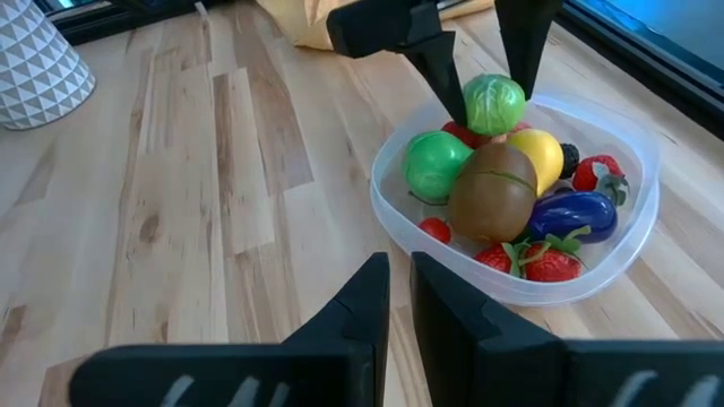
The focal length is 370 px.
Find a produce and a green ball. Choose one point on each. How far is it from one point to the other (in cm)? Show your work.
Produce: at (493, 197), depth: about 21.5 cm
Green ball: at (493, 94), depth: about 25.4 cm
Difference in the image plane: about 7.3 cm
Depth difference = 25.4 - 21.5 = 3.9 cm
Distance = sqrt(difference in the image plane^2 + depth difference^2) = sqrt(7.3^2 + 3.9^2) = 8.3 cm
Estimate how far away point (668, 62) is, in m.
0.331
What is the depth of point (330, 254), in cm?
28.5
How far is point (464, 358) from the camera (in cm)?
6.3
